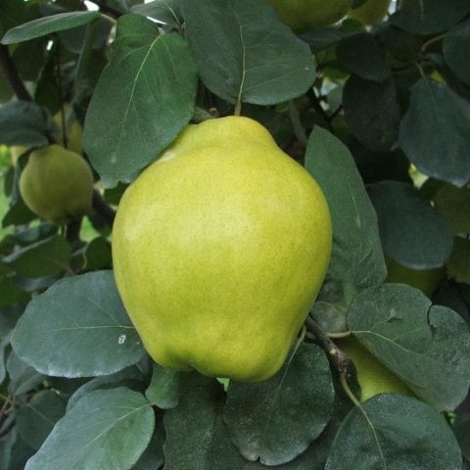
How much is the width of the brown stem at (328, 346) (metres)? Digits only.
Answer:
0.005
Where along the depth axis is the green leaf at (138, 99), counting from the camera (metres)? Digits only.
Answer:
0.503
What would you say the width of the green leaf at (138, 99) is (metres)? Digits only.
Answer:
0.040
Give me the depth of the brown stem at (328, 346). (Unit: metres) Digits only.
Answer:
0.514
